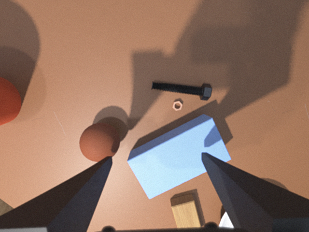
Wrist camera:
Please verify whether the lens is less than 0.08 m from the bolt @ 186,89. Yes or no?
no
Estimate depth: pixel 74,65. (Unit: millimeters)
About 173 mm.
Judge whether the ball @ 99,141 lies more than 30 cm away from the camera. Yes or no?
no
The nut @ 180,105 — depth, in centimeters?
Approximately 18.0 cm.
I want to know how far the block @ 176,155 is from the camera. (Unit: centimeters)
It's 16.3 cm away.
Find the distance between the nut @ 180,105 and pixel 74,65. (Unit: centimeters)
Looks like 12.2 cm.
